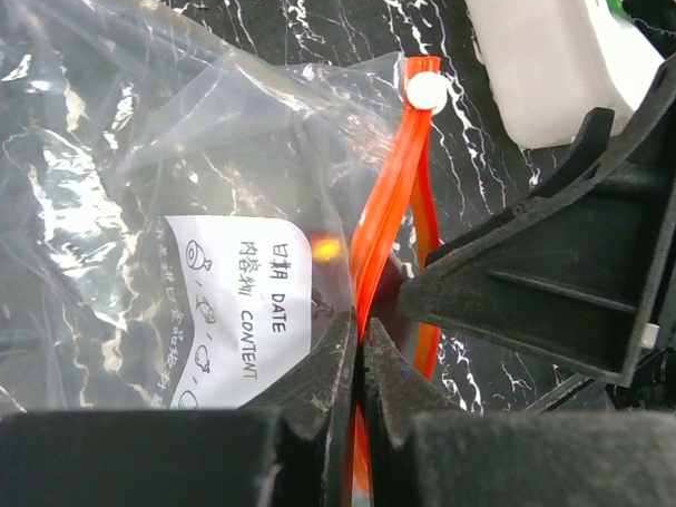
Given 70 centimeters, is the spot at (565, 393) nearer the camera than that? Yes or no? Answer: Yes.
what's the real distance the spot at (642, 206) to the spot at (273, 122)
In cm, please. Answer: 27.8 centimeters.
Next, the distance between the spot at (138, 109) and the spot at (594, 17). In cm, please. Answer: 32.6 centimeters.
